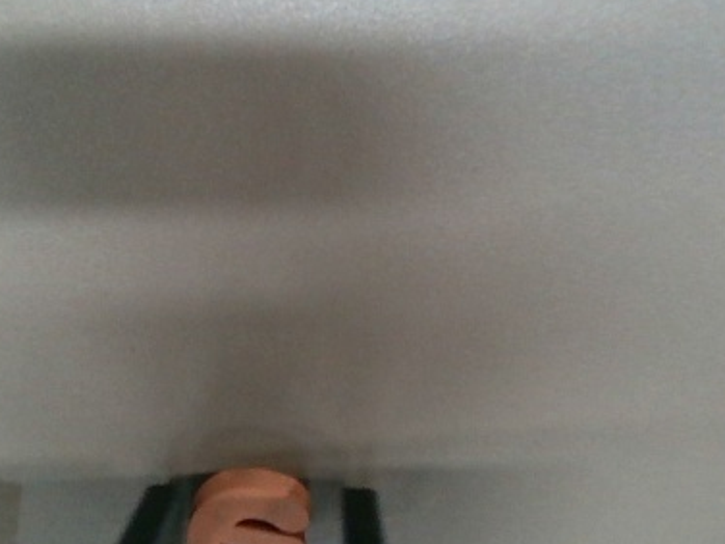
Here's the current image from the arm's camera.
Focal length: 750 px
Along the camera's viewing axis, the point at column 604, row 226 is fifteen centimetres out.
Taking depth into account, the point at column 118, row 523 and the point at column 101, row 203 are seven centimetres apart.
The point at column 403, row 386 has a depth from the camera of fifteen centimetres.
